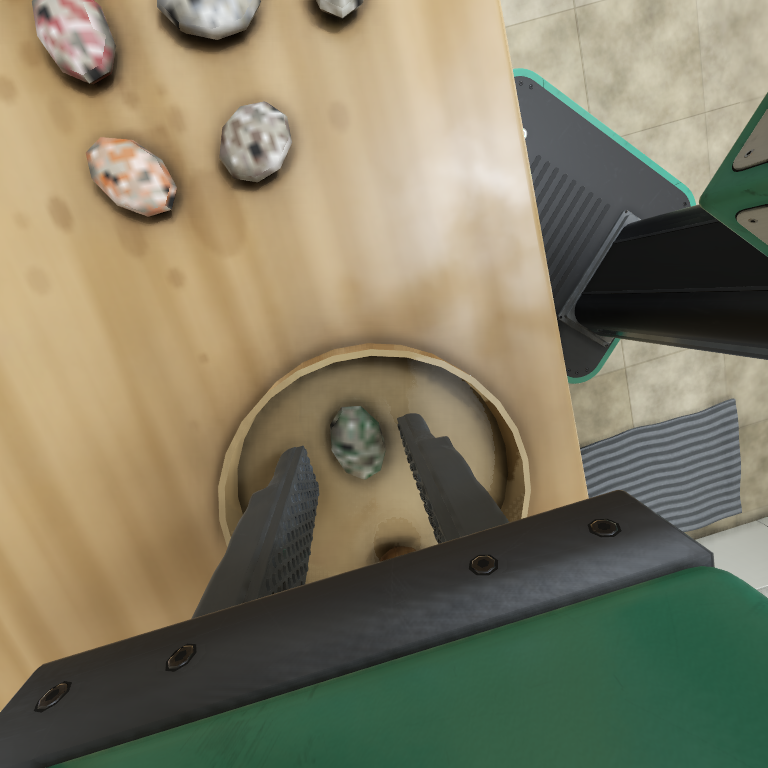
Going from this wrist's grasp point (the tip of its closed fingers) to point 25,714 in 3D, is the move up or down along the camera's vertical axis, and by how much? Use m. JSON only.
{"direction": "down", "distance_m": 0.018}

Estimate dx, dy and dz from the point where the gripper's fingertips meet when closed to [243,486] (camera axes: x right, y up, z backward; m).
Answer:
(-0.063, -0.022, -0.027)

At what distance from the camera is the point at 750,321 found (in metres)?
0.459

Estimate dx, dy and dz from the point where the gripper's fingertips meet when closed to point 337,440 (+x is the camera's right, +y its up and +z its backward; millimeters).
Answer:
(-11, 5, -10)

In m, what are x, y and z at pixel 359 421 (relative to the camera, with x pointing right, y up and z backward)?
(-0.012, -0.018, -0.191)

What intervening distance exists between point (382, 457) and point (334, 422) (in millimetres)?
30

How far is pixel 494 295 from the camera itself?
20.3 centimetres

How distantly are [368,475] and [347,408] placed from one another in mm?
36

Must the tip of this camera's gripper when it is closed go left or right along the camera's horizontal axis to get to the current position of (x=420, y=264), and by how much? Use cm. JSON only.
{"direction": "right", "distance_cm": 3.1}

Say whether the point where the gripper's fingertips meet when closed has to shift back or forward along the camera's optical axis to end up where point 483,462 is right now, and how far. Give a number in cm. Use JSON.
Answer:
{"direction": "forward", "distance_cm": 3.7}

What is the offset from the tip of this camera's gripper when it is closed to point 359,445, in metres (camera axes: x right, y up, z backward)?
(0.000, 0.003, -0.009)

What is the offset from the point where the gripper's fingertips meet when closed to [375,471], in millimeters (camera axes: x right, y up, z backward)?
(8, -12, -17)

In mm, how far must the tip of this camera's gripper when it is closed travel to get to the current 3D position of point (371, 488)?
43

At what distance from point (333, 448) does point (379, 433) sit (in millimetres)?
24

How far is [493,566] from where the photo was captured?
6.2cm

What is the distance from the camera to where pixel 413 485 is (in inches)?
8.60

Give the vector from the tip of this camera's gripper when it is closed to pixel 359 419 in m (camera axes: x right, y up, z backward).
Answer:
(0.000, 0.015, -0.009)

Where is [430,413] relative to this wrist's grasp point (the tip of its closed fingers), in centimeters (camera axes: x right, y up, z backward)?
(3.7, 1.7, -2.8)

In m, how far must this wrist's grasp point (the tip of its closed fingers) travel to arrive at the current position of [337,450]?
0.016

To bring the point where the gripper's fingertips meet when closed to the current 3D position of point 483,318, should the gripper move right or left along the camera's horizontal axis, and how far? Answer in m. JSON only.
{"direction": "right", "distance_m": 0.065}
